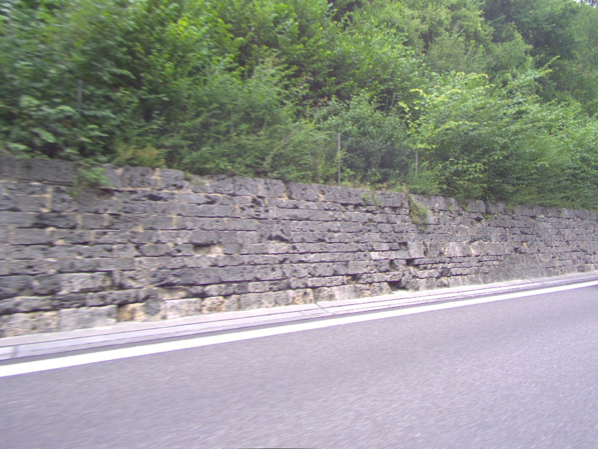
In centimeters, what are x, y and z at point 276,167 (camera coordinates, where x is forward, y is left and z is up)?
(730, 46, 108)

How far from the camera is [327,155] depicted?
28.0 feet

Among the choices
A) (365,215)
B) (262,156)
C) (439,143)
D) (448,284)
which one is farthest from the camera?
(439,143)

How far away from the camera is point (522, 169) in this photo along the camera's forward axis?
12.3 m

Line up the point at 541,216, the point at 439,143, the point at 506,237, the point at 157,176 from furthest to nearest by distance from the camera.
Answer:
the point at 541,216
the point at 506,237
the point at 439,143
the point at 157,176

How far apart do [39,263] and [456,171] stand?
406 inches

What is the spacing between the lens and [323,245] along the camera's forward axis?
731cm

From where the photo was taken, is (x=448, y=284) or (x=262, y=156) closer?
(x=262, y=156)

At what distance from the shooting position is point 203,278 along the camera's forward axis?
582cm

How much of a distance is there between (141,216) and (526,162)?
11.1 m

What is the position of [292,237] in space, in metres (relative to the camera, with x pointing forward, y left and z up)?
(7.00, 0.13, -0.23)

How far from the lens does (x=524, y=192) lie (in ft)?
42.3

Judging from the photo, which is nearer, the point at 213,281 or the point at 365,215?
the point at 213,281

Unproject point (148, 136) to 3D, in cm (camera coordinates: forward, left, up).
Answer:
(587, 246, 138)

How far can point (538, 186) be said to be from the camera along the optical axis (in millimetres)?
13442

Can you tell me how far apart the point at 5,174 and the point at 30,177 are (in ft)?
0.90

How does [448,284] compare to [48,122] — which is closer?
[48,122]

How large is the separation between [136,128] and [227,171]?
1654 mm

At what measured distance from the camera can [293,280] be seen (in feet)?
22.1

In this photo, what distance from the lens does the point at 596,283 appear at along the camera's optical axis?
10.3 m

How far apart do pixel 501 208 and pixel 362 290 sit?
21.4ft

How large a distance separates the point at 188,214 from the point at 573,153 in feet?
47.7

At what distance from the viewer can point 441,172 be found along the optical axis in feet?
33.2
